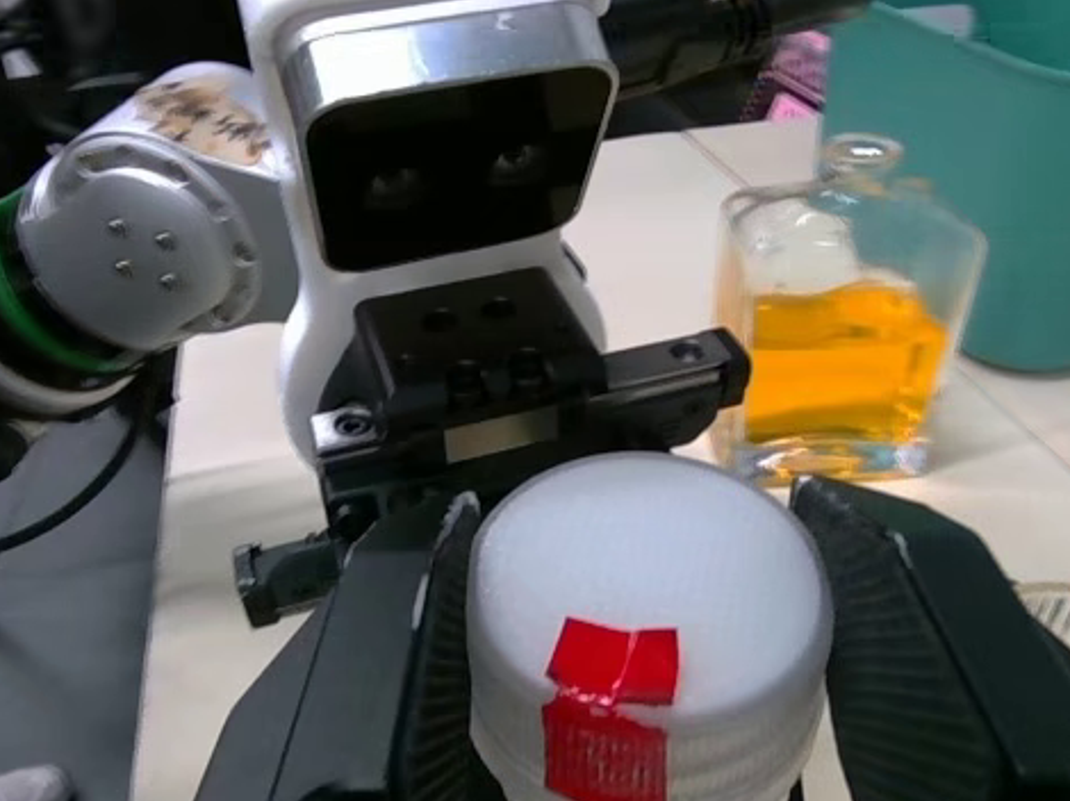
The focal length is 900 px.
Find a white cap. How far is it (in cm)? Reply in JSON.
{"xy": [656, 544], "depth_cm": 9.0}
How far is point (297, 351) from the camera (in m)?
0.157
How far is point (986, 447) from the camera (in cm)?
41.1
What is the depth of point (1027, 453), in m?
0.406
